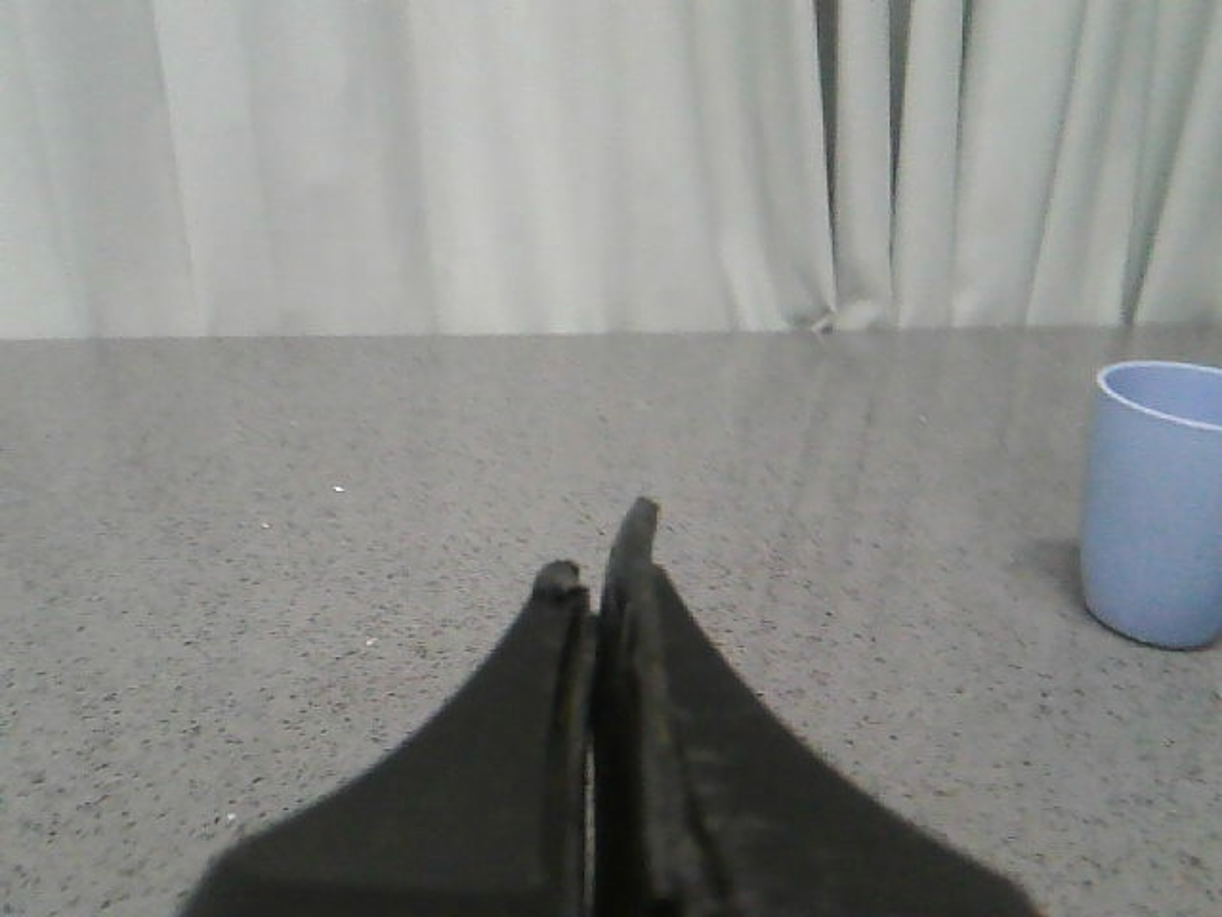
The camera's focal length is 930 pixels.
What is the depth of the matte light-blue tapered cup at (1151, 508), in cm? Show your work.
Real span ≈ 12.2 cm
Edges: (1151, 362), (1151, 642)
Apparent span = 642 - 362 = 280 px
Depth = focal length × real span / apparent span = 930 × 12.2 / 280 = 40.5 cm
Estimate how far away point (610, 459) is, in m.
0.565
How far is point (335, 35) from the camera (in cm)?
67.6
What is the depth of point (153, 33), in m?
0.659
